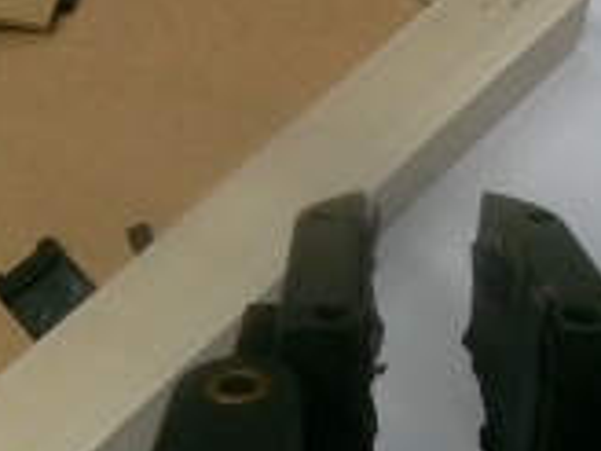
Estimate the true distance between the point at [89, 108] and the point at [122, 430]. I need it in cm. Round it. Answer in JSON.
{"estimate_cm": 8}
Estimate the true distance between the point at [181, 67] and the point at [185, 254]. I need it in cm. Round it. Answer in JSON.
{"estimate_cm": 5}
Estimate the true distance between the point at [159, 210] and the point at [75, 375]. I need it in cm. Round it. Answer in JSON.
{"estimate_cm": 4}
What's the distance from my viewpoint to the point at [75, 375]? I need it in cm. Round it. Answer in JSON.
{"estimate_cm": 14}
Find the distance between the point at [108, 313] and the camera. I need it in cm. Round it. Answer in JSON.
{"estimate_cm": 14}
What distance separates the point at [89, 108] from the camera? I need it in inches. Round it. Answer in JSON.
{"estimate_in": 7}
